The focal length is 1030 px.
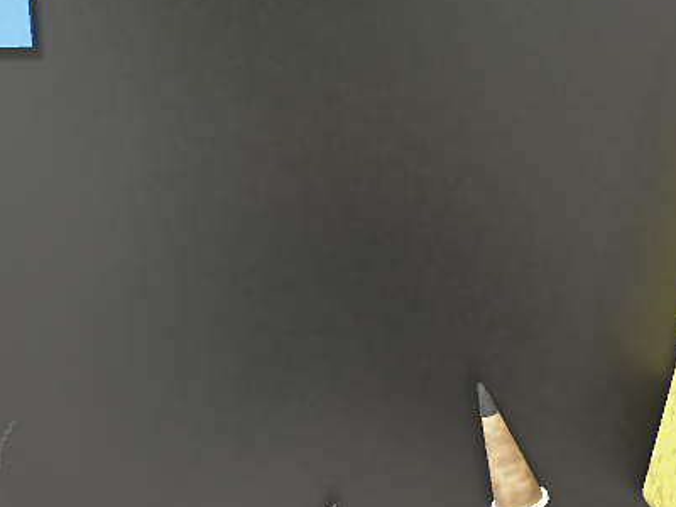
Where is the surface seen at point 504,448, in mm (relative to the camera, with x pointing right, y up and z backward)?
(38, -45, -235)

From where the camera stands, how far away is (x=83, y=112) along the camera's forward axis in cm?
23.0

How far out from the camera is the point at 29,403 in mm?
241

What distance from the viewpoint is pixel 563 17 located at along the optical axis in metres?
0.23

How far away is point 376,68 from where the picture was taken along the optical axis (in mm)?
230

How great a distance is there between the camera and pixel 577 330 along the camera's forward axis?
0.24 m

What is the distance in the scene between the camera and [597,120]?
23.4 cm

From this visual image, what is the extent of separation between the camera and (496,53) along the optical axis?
23.1 centimetres

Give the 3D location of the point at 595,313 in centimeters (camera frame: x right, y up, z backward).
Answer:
(6.0, -1.4, -24.1)

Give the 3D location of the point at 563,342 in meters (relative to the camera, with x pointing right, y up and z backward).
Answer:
(0.053, -0.021, -0.242)

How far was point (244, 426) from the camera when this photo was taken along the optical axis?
243 mm

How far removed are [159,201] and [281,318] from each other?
0.04 meters

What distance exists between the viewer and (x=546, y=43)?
0.23 m
